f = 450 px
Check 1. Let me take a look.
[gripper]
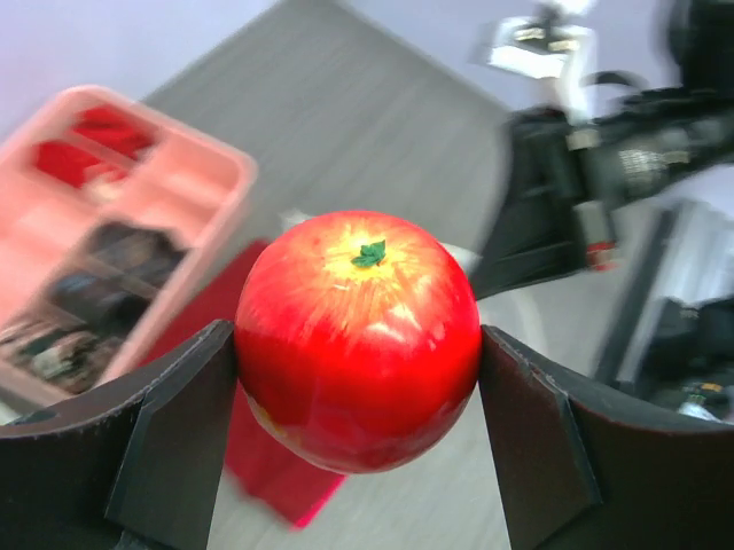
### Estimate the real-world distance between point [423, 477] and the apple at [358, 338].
Approx. 433 mm

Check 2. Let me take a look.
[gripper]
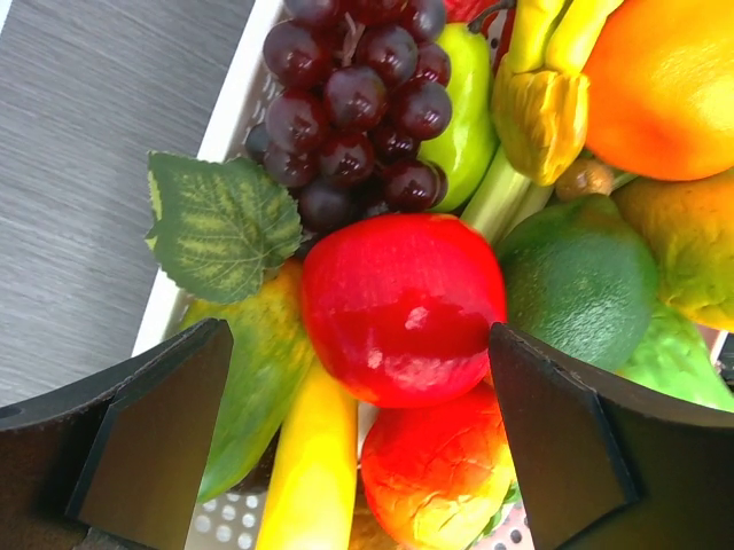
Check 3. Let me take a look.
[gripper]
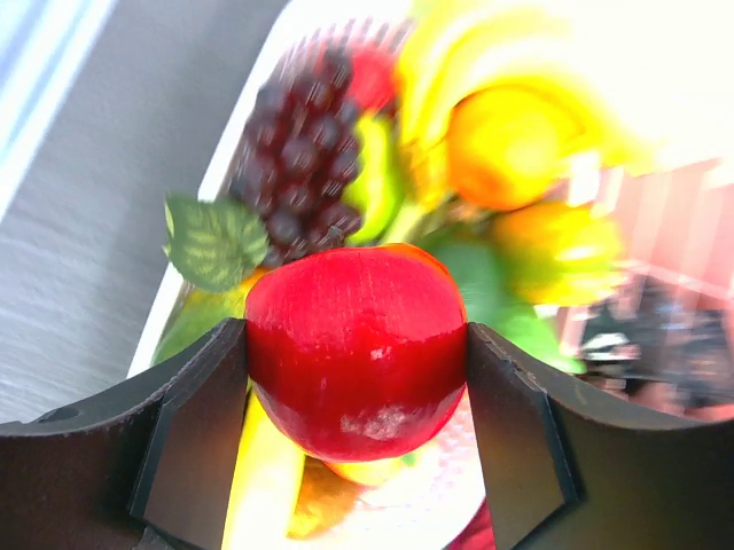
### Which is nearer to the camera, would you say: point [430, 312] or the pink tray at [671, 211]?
Point [430, 312]

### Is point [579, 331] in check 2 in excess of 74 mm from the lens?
Yes

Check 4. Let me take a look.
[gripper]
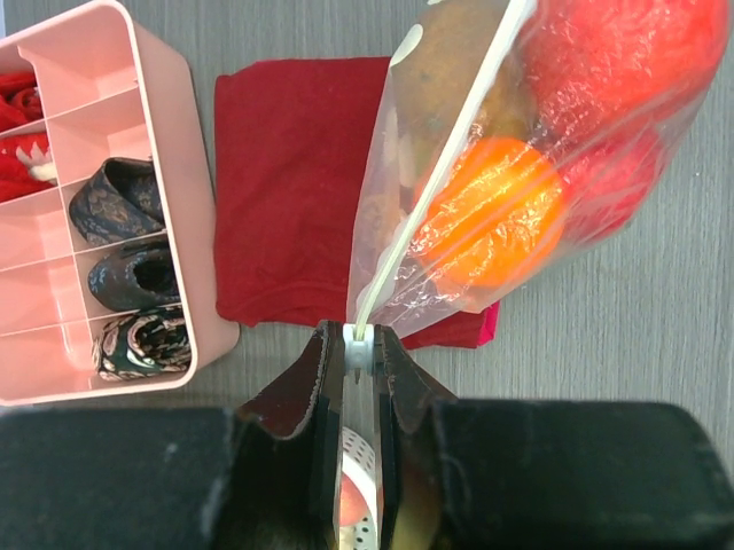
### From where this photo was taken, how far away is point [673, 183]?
Approx. 323 mm

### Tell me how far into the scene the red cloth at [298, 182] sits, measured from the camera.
Approx. 363 mm

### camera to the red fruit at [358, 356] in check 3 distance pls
Approx. 121 mm

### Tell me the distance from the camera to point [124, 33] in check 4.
Approx. 375 mm

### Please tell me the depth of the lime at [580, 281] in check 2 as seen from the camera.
Approx. 163 mm

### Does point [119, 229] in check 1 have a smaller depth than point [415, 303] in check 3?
No

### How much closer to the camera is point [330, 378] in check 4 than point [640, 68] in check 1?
530 mm

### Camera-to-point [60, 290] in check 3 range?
Approx. 311 mm

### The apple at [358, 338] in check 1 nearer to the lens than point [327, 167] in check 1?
Yes

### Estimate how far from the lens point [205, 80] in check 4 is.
Approx. 414 mm

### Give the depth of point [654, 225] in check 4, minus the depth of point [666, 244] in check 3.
-82 mm

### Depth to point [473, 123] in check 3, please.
Approx. 243 mm

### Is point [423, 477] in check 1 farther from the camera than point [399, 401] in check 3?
Yes

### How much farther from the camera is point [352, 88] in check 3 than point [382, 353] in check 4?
157 mm

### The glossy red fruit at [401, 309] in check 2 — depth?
Approx. 145 mm

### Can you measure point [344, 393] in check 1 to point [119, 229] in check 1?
Approx. 425 mm

